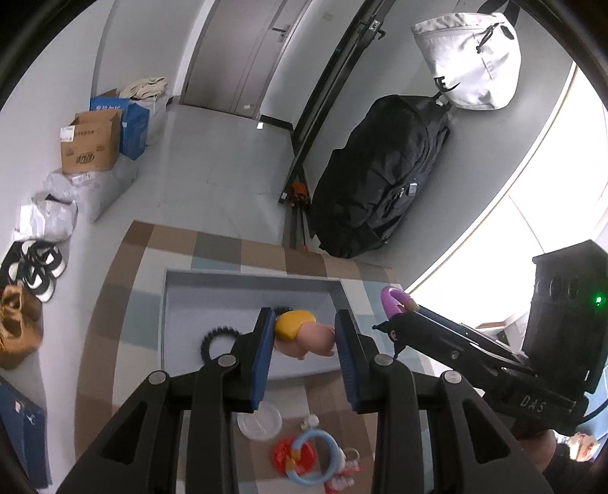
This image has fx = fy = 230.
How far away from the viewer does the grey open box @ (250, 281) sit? The z-distance from the camera to the grey open box @ (250, 281) is 8.5 in.
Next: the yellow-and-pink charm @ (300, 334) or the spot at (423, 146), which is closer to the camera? Measured from the camera, the closer of the yellow-and-pink charm @ (300, 334) and the spot at (423, 146) is the yellow-and-pink charm @ (300, 334).
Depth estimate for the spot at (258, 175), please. From where the picture was taken, the spot at (258, 175) is about 51.6 in away.
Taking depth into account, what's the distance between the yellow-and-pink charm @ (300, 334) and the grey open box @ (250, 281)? The distance from the yellow-and-pink charm @ (300, 334) to the grey open box @ (250, 281) is 4.7 in.
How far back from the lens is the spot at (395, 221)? The depth of the spot at (395, 221) is 20.3 in.
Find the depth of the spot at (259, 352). Relative to the camera, the spot at (259, 352) sits at a depth of 3.2 in.
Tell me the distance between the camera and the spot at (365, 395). The depth at the spot at (365, 395) is 2.5 in.
